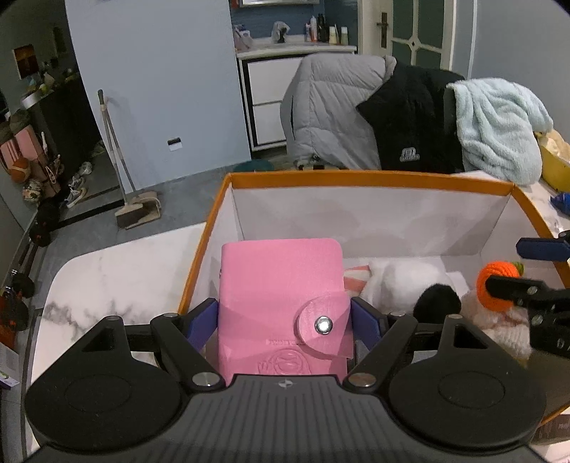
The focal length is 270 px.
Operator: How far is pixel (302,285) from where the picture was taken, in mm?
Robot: 142 millimeters.
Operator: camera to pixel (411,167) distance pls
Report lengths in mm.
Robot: 624 millimeters.
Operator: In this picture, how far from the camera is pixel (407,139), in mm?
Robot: 605 millimeters.
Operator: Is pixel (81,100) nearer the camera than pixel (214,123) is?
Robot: No.
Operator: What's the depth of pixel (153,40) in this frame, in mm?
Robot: 1003 millimeters.
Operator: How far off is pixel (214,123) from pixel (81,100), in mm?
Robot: 2123 millimeters.
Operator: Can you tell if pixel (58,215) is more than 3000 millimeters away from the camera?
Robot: No.
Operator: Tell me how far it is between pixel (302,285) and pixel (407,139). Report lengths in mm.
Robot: 623 millimeters.
